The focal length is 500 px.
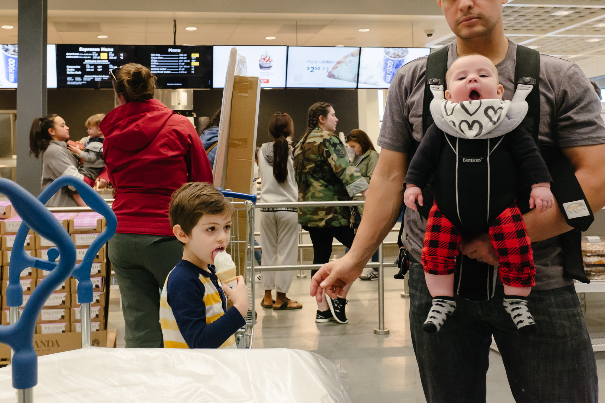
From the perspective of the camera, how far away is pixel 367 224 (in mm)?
1397

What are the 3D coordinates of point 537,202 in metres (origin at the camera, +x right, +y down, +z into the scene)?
(0.52, 0.00, 1.11)

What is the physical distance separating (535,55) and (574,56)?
1253 centimetres

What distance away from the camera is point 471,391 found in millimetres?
1322

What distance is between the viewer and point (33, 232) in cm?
314

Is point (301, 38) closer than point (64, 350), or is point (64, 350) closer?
point (64, 350)

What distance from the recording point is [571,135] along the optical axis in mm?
1168

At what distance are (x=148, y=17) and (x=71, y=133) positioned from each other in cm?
275

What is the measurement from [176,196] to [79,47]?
535 cm

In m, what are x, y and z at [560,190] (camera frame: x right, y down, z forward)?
(0.59, -0.03, 1.14)

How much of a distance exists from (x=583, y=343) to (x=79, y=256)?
9.41ft

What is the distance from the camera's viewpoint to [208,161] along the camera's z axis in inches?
108

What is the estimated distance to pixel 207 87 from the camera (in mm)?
6570

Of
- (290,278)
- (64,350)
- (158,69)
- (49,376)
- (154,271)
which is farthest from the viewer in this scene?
(158,69)

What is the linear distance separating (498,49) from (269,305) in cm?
387

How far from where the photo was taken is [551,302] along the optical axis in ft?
3.92

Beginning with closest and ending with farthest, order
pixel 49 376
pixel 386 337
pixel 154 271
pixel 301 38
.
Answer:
pixel 49 376, pixel 154 271, pixel 386 337, pixel 301 38

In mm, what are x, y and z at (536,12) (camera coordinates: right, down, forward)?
(3418, -2767, 7234)

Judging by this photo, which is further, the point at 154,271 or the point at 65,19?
the point at 65,19

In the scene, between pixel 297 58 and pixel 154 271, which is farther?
pixel 297 58

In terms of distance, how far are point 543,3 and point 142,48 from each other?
209 inches

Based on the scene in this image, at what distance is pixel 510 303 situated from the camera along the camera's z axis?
3.83 ft

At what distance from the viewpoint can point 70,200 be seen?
4.39 metres
